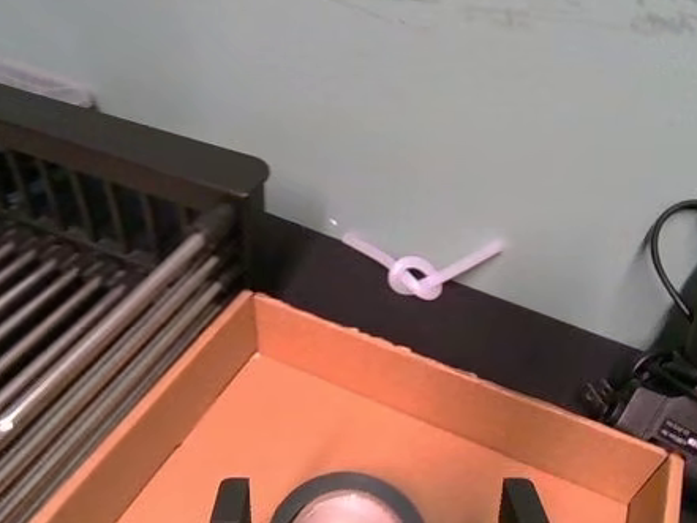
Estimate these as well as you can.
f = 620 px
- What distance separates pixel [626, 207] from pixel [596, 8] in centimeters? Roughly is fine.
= 9
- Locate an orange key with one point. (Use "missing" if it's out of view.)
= missing
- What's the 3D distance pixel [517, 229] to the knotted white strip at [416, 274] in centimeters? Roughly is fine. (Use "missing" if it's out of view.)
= 7
